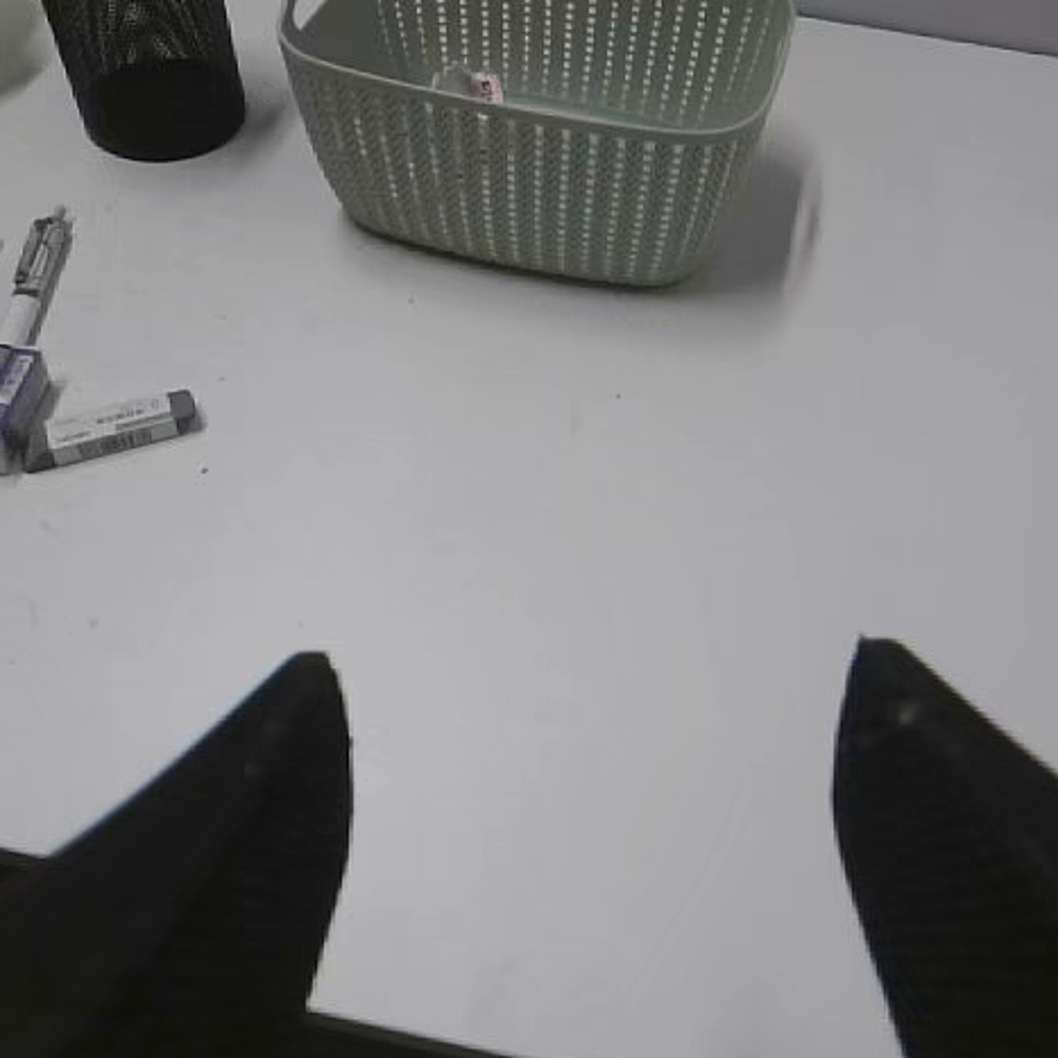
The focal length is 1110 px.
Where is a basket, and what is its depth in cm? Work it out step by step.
Pixel: (603, 164)
Endpoints: (313, 142), (755, 142)
Apparent size = 755 - 313 = 442 px
True size: about 18.7 cm
Distance from the camera = focal length * true size / apparent size = 1110 * 18.7 / 442 = 47.0 cm
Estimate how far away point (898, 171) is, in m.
0.573
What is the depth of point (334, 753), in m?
0.113
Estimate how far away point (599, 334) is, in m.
0.489
